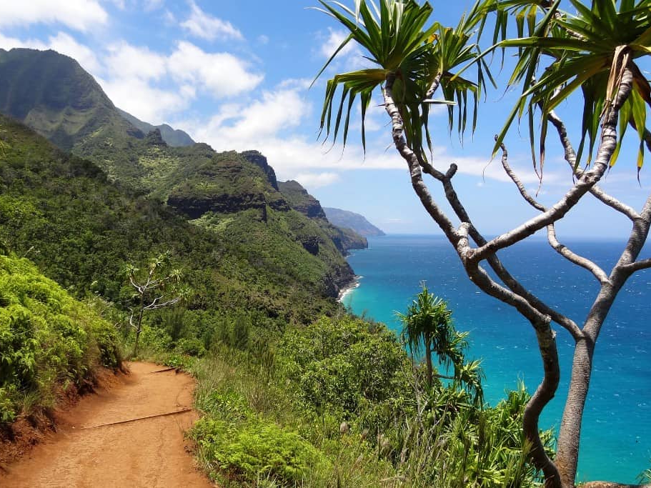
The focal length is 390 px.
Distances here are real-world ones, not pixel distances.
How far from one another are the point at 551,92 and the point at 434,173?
0.85 meters

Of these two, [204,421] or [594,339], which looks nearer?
[594,339]

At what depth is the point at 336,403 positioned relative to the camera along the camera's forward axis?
27.9 ft

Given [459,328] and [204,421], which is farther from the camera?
[459,328]

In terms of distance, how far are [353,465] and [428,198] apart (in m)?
2.34

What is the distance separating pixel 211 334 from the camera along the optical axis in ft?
66.4

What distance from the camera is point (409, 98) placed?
3154 mm

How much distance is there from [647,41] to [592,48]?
0.80ft

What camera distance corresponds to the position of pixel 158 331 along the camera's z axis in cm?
1761

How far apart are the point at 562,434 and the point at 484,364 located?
50876mm

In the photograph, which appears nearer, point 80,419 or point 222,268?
point 80,419

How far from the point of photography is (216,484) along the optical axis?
135 inches

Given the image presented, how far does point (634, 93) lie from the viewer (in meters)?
2.67

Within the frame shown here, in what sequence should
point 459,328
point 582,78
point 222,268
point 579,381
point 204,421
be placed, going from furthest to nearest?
point 459,328 → point 222,268 → point 204,421 → point 579,381 → point 582,78

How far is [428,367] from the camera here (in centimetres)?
754

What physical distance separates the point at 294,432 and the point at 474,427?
3127 mm

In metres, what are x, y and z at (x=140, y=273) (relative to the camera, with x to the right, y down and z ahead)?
(-14.96, 2.37, 30.91)

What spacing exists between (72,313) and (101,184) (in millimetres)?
49697

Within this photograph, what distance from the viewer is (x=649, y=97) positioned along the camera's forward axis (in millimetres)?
2284

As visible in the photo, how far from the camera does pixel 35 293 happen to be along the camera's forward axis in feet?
19.0

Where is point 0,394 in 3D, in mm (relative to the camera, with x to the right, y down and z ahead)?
(-3140, 1456, 3640)

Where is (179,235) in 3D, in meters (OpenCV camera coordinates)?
(-19.12, -1.11, 50.33)

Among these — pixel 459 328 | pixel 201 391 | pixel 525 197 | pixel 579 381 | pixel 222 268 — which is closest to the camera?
pixel 579 381
